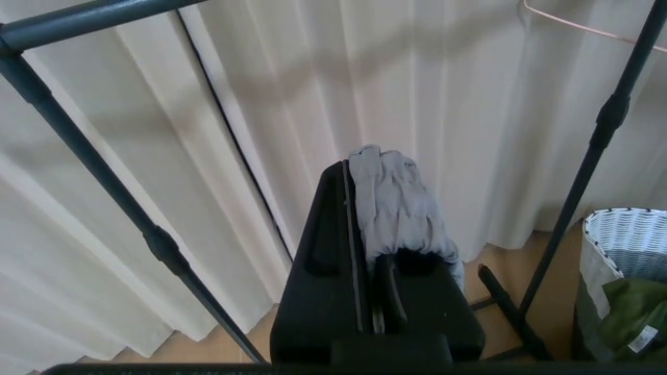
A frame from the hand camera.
> Need the farther of the point at (x=471, y=85) and the point at (x=403, y=51) from the camera.
(A) the point at (x=471, y=85)
(B) the point at (x=403, y=51)
(A)
> Need the farther of the point at (x=29, y=55) and the point at (x=619, y=24) from the camera.
(A) the point at (x=29, y=55)
(B) the point at (x=619, y=24)
(B)
> Need the farther of the point at (x=578, y=230) and the point at (x=451, y=19) from the camera.
(A) the point at (x=578, y=230)
(B) the point at (x=451, y=19)
(A)
> Depth of the point at (x=109, y=357) from the viewer?
(A) 244 cm
(B) 62 cm
(C) 484 cm
(D) 123 cm
(D)
> how far away is the point at (x=451, y=19) from the point at (x=29, y=55)
(A) 72 cm
(B) 44 cm
(A)
> I'd like to know the distance between the point at (x=619, y=24) and the point at (x=109, y=357).
(A) 177 cm
(B) 90 cm
(A)
